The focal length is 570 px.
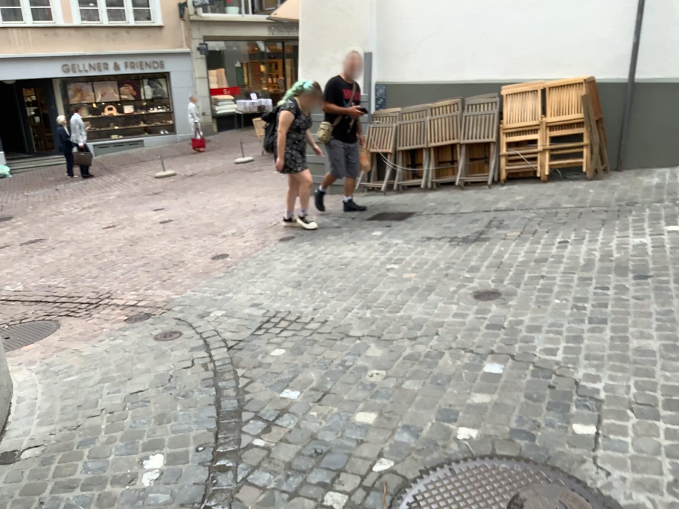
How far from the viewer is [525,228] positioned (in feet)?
16.3

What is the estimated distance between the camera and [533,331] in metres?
3.08

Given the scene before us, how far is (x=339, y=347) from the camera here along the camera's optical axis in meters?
3.23

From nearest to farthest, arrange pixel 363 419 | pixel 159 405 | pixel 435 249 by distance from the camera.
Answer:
pixel 363 419 < pixel 159 405 < pixel 435 249

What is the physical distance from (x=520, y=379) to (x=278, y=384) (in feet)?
3.82

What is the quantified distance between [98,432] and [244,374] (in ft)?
2.55

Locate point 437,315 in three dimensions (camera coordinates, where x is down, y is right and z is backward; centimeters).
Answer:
(37, 63, -348)

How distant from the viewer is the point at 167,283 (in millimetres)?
4945

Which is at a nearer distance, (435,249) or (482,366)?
(482,366)

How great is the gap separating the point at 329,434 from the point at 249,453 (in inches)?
13.2

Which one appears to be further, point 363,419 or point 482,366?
point 482,366

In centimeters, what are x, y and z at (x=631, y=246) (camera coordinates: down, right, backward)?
(-6, 211, -405)

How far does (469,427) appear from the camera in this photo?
2328mm

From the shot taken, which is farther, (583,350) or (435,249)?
(435,249)

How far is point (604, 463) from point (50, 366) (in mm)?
2929

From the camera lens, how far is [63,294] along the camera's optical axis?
4.95 m

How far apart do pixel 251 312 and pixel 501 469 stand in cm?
226

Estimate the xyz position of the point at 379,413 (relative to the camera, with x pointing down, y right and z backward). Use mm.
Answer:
(700, 201, -2512)

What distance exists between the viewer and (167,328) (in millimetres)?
3842

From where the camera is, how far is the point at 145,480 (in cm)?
216

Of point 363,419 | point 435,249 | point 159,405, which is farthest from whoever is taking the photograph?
point 435,249

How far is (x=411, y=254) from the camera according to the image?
4.76 meters

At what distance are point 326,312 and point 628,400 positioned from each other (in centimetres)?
191
